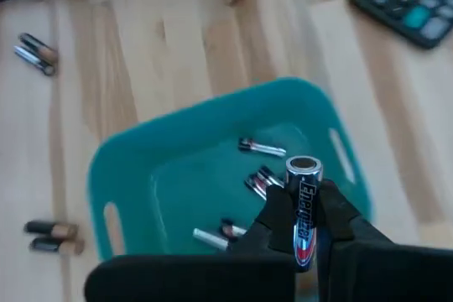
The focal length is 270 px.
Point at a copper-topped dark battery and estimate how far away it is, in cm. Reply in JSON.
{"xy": [62, 231], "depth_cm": 27.8}
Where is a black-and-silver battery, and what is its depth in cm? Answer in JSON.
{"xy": [303, 166], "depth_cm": 9.9}
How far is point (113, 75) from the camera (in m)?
0.323
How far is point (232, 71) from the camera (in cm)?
31.3
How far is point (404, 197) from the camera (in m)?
0.271
